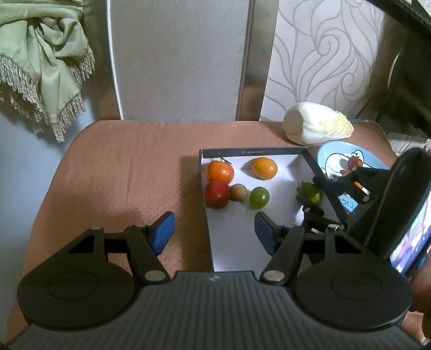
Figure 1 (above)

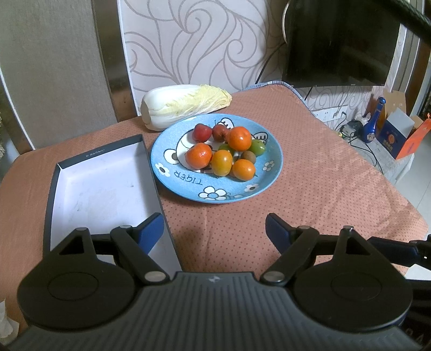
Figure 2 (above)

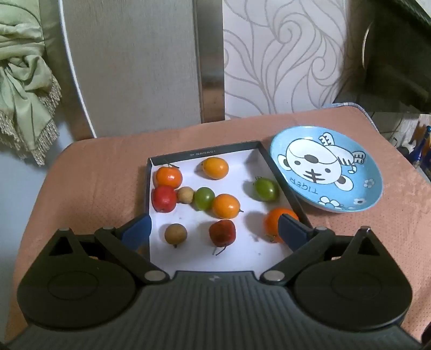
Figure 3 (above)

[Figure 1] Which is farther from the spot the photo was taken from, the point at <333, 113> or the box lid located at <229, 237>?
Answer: point at <333, 113>
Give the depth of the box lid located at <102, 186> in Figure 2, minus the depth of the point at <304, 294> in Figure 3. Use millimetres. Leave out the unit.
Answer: 234
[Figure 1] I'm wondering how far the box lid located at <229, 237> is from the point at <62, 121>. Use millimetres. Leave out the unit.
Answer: 363
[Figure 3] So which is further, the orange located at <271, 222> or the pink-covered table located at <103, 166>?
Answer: pink-covered table
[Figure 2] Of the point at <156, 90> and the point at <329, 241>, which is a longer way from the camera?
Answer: point at <156, 90>
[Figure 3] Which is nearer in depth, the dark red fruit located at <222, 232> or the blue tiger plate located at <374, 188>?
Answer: dark red fruit
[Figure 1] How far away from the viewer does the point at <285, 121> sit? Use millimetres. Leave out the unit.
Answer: 364
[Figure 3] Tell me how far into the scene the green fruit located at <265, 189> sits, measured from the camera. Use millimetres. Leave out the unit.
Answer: 250
